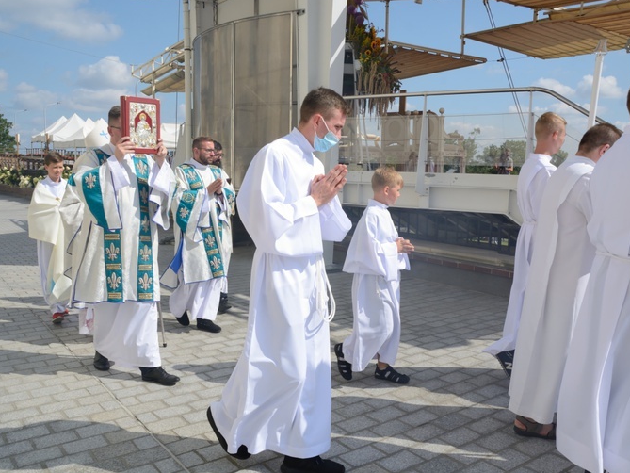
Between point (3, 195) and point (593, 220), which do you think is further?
point (3, 195)

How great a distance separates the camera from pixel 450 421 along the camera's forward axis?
427cm

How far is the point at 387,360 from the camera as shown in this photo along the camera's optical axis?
5.03 metres

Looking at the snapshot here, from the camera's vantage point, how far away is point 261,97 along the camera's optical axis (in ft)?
37.1

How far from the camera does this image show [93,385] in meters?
4.92

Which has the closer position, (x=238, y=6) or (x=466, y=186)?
(x=466, y=186)

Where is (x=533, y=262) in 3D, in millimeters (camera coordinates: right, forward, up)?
(1550, 4067, -184)

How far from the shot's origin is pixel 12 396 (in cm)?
465

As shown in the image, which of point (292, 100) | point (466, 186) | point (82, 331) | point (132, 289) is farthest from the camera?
point (292, 100)

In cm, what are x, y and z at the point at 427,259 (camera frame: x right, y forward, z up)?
(200, 1022, -41)

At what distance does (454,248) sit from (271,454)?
7.23m

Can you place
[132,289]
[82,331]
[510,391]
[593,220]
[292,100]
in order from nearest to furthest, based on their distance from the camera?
[593,220] < [510,391] < [132,289] < [82,331] < [292,100]

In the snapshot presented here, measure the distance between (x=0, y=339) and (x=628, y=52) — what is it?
829cm

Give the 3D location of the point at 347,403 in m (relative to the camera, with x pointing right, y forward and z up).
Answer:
(0.26, 4.58, -1.34)

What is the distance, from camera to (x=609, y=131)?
414 cm

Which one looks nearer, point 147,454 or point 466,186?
point 147,454

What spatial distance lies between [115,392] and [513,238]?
7.21m

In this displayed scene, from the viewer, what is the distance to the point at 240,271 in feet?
35.6

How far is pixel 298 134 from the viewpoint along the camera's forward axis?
137 inches

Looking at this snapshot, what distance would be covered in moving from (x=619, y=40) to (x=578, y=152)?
5.60m

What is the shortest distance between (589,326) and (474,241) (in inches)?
281

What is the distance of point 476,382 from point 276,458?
226cm

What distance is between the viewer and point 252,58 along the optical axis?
11.4 meters
